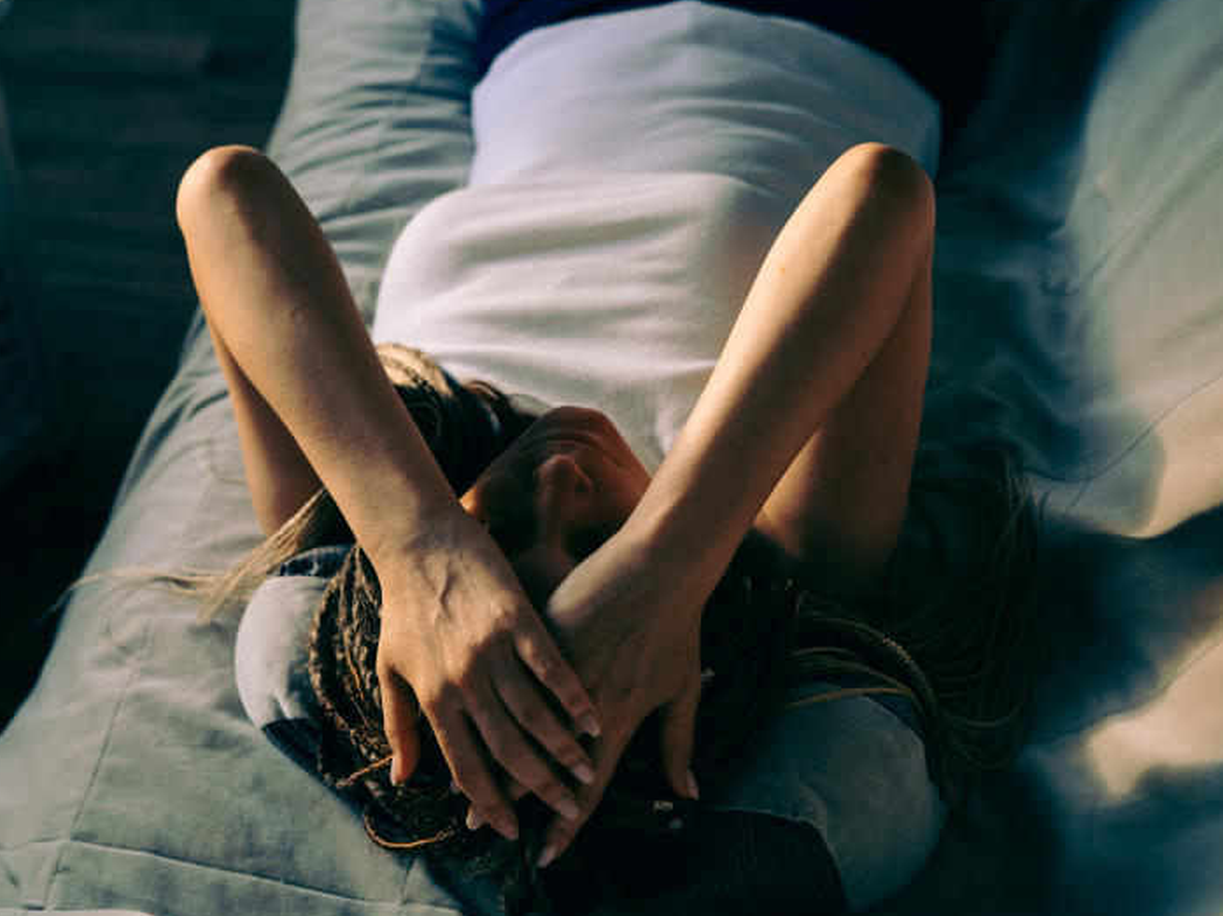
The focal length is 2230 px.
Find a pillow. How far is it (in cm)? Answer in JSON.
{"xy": [749, 825], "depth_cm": 131.4}
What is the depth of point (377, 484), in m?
1.341
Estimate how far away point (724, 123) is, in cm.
163.4
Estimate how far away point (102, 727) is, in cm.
146.8
